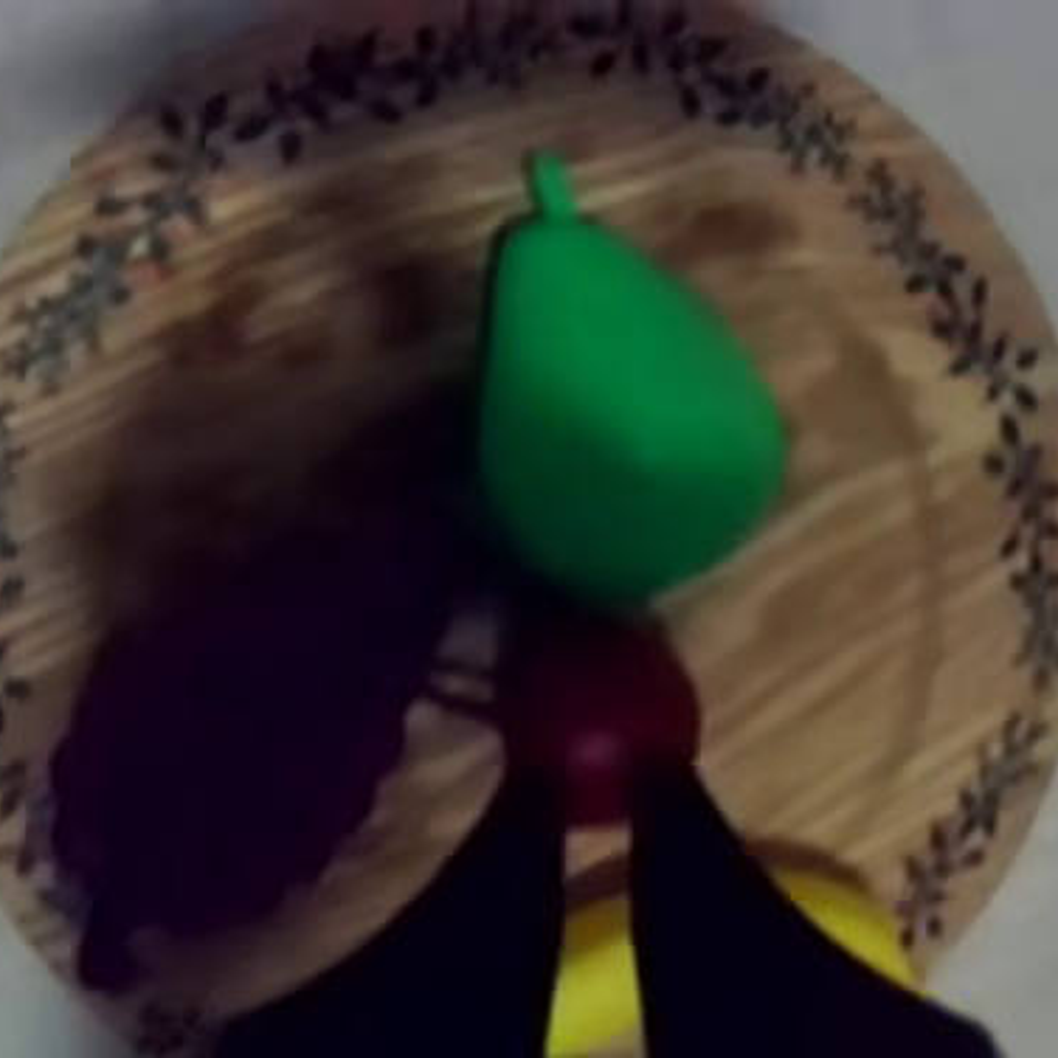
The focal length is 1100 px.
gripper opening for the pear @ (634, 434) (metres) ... 0.07
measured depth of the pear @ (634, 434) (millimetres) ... 211
